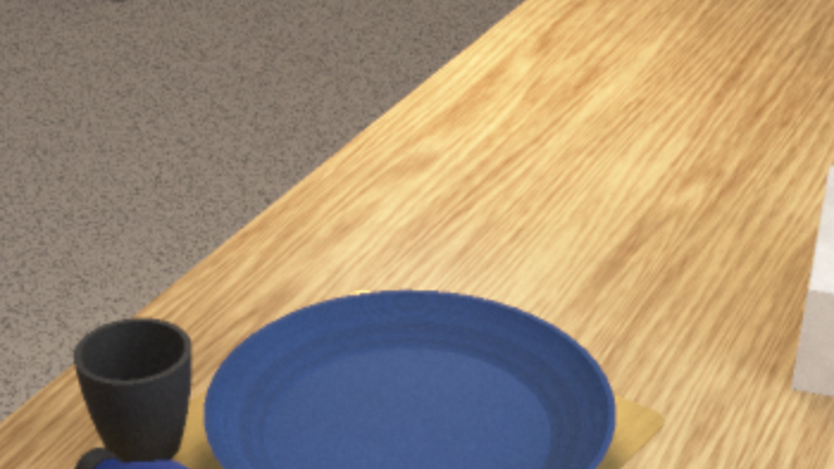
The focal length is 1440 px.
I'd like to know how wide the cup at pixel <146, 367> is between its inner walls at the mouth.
2.6 inches
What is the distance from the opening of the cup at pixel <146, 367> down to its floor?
2.9 inches
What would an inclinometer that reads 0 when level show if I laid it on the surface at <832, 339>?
90°
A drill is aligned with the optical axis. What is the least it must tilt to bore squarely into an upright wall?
30°
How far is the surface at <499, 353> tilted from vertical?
62°
